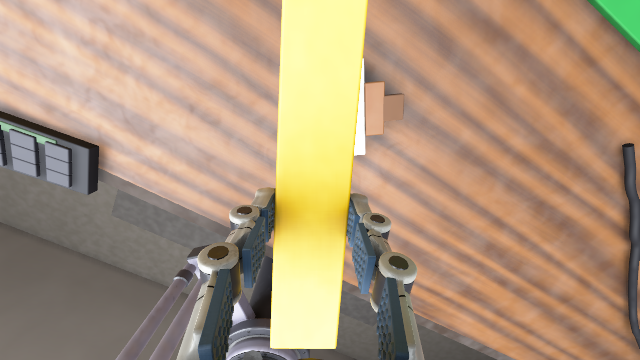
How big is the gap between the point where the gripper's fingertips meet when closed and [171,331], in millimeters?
245

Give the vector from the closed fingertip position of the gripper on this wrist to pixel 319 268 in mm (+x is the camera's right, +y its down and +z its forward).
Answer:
(5, 32, 6)

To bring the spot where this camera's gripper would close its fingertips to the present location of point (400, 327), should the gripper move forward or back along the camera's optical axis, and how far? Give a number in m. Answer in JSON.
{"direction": "back", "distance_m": 0.069}

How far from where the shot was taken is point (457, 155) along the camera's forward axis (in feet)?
1.259

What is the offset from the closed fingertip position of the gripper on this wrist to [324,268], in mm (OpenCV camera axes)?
(8, 32, 6)

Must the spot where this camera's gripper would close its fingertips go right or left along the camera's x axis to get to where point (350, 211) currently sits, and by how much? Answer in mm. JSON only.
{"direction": "right", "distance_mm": 24}

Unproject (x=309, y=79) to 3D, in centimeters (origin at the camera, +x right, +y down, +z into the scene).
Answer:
(-0.6, -5.5, 12.5)

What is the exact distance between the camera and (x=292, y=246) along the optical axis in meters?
0.141

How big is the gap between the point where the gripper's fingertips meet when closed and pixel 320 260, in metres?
0.027

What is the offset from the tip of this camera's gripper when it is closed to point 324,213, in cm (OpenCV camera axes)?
(0.8, -0.4, 0.0)

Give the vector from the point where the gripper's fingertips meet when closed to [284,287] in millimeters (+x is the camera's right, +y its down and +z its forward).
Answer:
(-17, 44, 7)

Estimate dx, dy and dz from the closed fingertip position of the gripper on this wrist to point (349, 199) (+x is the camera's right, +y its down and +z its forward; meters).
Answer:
(0.023, -0.012, 0.000)

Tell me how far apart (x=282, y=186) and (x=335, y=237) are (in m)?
0.045

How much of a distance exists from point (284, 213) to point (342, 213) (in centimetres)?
3.5

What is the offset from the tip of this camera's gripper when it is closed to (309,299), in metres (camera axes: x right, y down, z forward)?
(-0.001, 0.053, 0.009)

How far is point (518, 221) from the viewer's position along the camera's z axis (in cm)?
43.4

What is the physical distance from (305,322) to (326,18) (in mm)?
181

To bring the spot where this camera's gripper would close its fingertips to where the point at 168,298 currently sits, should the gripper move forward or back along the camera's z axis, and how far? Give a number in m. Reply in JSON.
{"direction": "forward", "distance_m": 0.170}

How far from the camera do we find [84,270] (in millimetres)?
1409

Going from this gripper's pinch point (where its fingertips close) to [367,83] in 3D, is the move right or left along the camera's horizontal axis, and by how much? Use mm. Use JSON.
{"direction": "right", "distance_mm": 67}
